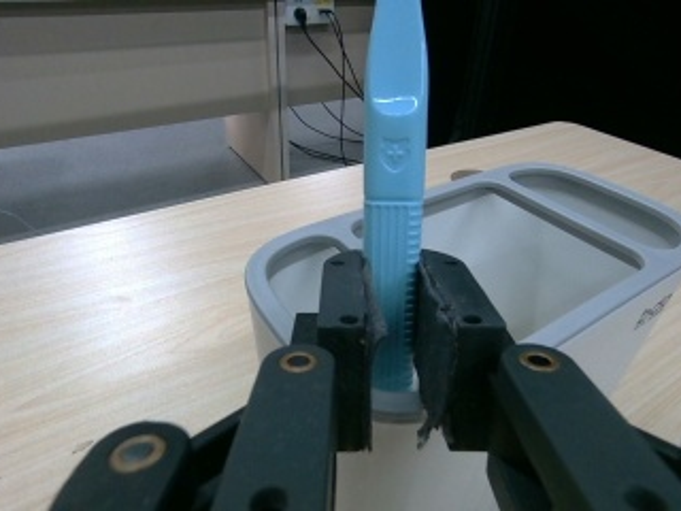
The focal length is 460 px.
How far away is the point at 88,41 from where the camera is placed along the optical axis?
1.26 metres

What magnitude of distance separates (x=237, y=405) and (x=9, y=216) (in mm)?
1800

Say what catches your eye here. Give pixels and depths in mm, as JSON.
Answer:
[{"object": "grey holder", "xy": [584, 228], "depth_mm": 155}]

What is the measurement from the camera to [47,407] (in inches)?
8.99

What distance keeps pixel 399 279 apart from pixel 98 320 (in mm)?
244

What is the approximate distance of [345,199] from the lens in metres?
0.42

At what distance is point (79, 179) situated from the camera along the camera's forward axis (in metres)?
1.89

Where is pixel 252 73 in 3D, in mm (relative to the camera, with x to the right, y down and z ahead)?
(-280, -580, 1477)

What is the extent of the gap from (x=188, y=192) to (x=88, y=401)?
167.4 centimetres

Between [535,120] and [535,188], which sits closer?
[535,188]

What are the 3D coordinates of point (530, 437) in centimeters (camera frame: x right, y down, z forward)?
(2.5, 2.4, 6.1)

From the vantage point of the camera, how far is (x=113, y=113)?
4.579 ft

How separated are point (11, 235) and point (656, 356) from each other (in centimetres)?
179.9

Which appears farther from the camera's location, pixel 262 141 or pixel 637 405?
pixel 262 141

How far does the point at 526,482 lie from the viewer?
2.67 inches

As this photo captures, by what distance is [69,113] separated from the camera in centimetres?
135.0

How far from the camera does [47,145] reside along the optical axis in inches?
85.57

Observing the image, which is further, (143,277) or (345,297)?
(143,277)
